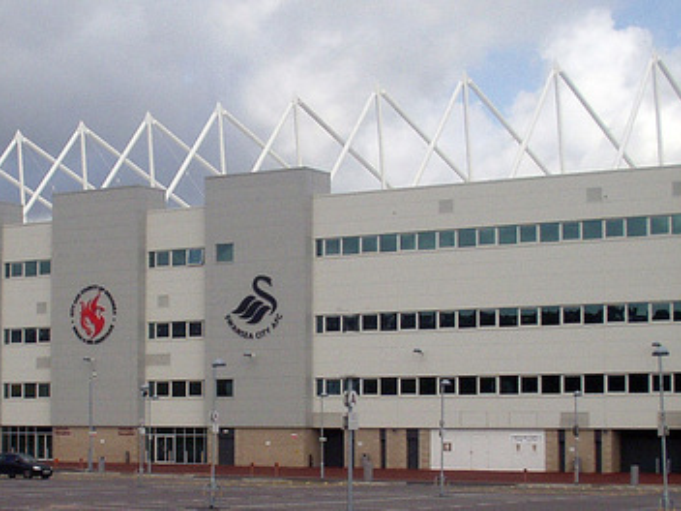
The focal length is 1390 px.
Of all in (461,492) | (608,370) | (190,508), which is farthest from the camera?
(608,370)

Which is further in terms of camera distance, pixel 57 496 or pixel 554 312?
pixel 554 312

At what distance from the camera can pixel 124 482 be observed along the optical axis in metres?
71.9

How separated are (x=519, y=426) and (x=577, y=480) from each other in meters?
8.81

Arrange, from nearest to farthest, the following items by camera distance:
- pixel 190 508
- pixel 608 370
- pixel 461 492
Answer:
pixel 190 508 < pixel 461 492 < pixel 608 370

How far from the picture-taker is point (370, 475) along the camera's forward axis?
73.8m

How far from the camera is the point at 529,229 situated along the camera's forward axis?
79948mm

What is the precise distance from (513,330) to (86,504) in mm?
34274

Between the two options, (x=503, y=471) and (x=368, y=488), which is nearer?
(x=368, y=488)

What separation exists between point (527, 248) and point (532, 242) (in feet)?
1.52

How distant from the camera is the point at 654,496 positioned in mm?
58763

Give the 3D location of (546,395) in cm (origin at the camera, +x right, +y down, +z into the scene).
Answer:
(1160, 790, 7891)

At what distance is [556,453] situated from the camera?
78.4 m

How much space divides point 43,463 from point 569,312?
30.8m

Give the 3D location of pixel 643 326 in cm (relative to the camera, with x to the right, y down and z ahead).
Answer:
(1645, 384, 7632)

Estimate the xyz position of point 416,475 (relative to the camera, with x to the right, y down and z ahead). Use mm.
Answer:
(4295, 12365, 78615)

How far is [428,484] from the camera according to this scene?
7087cm

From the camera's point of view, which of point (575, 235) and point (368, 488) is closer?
point (368, 488)

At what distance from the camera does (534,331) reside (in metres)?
79.3

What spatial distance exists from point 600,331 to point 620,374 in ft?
8.38

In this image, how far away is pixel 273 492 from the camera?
207 ft

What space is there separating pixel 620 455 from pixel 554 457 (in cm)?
363

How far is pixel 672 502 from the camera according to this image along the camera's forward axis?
176 feet
